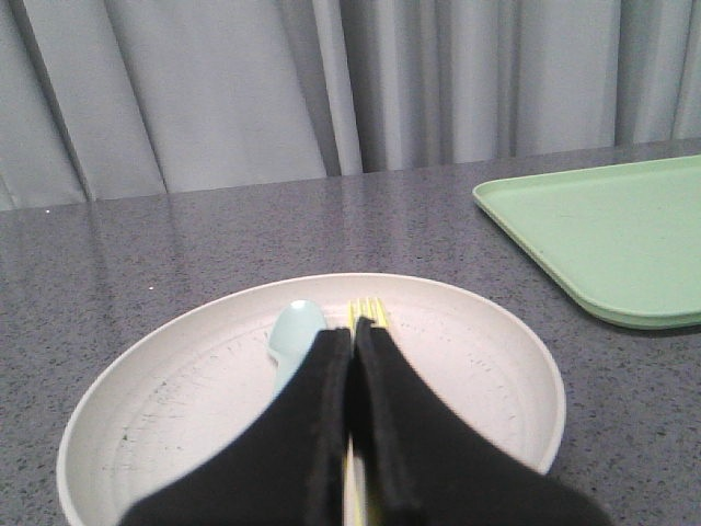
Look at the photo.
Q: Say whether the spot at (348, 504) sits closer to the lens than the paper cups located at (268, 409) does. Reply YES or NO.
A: Not in view
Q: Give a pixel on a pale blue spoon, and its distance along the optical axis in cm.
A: (295, 329), 29.7 cm
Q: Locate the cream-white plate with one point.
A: (525, 368)
